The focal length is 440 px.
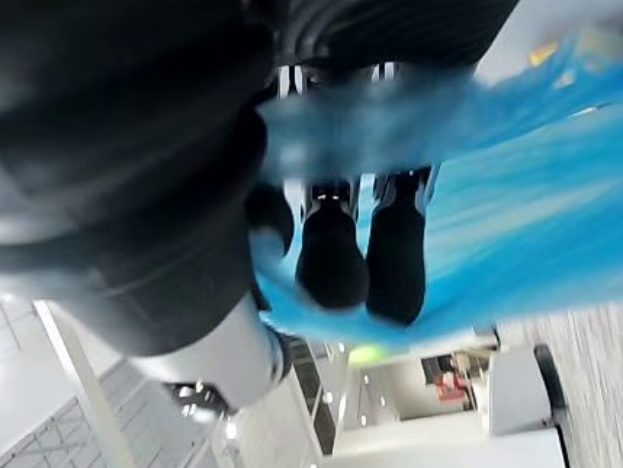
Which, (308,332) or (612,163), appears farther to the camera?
(612,163)

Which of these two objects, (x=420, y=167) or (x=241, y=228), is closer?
(x=241, y=228)

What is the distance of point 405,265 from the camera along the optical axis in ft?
0.40

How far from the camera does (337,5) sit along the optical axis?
0.07 m

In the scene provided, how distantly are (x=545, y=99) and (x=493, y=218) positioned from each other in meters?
0.05

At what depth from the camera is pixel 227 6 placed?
5.2cm

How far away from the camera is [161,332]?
0.277 feet

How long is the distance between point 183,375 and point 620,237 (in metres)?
0.17

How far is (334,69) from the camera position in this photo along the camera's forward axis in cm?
8.8

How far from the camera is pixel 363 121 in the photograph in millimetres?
109

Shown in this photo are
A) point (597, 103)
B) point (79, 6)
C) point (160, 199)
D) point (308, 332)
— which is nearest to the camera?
point (79, 6)

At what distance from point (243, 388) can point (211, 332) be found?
0.099 feet

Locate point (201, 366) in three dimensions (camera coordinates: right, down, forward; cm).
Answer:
(-2.5, 3.0, 9.9)

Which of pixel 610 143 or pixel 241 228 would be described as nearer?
pixel 241 228

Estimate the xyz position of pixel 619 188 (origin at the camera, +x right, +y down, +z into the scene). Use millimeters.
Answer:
(120, -18, 174)

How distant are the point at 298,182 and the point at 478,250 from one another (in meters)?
0.10

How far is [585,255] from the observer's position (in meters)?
0.17

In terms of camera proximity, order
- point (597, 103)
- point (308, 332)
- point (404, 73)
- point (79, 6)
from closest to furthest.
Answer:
point (79, 6) < point (404, 73) < point (308, 332) < point (597, 103)

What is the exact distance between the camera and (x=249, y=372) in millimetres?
111

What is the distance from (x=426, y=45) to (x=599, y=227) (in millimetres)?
133

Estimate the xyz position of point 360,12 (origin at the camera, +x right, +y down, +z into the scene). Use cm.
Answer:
(0.8, -3.5, 6.8)

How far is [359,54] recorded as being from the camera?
8.2cm
